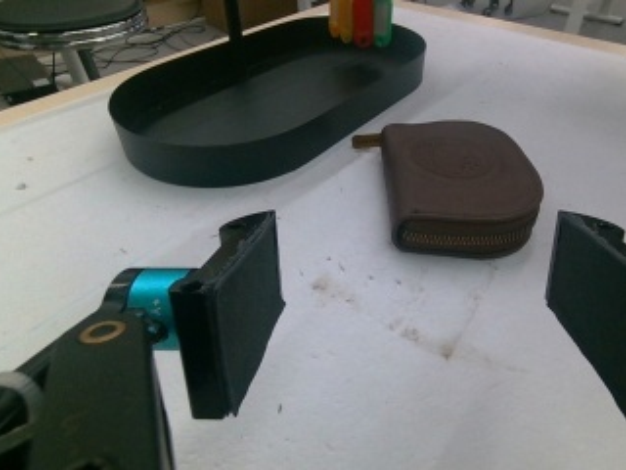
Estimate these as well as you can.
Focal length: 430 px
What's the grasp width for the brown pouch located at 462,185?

8.6 centimetres, roughly.

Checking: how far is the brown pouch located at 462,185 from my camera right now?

Roughly 23.2 centimetres from the viewpoint.

